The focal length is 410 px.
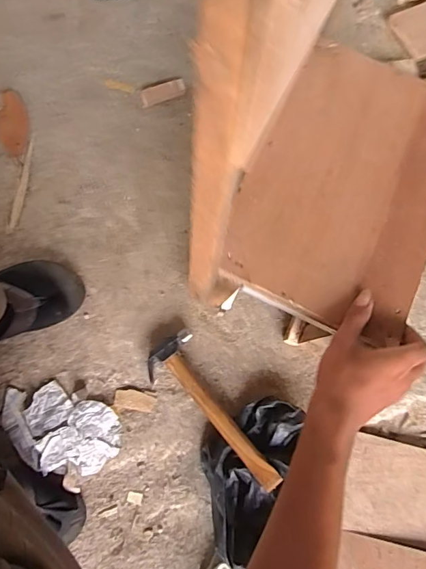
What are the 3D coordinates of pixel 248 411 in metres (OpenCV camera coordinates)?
(0.048, 0.183, 0.589)

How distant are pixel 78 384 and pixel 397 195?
500 mm

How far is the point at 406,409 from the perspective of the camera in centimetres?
63.4

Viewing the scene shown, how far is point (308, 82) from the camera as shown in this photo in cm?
47.6

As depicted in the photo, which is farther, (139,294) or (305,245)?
(139,294)

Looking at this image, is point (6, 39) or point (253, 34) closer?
point (253, 34)

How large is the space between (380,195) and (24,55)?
68.6 centimetres

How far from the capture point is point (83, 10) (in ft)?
2.50

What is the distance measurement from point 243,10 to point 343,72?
1.302 feet

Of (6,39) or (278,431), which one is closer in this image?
(278,431)

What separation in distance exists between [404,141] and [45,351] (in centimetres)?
56.3

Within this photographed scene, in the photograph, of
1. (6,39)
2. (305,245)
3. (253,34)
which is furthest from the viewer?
(6,39)

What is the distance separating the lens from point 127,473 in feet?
1.92

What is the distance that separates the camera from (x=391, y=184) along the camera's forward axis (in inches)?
18.49

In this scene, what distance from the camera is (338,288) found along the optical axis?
0.44 metres

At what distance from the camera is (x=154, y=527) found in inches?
22.56

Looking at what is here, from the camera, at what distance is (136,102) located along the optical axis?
719 mm

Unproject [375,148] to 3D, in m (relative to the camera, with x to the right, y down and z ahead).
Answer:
(0.183, -0.155, 0.474)

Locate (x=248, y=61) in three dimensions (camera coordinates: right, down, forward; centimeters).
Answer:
(1.3, -8.7, 16.0)

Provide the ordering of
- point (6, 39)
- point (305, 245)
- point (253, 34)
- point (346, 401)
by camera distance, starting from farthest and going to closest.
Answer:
point (6, 39), point (305, 245), point (346, 401), point (253, 34)

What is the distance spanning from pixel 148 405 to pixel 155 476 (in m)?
0.10

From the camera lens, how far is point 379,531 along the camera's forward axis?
22.79 inches

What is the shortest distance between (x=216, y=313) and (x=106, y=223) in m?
0.24
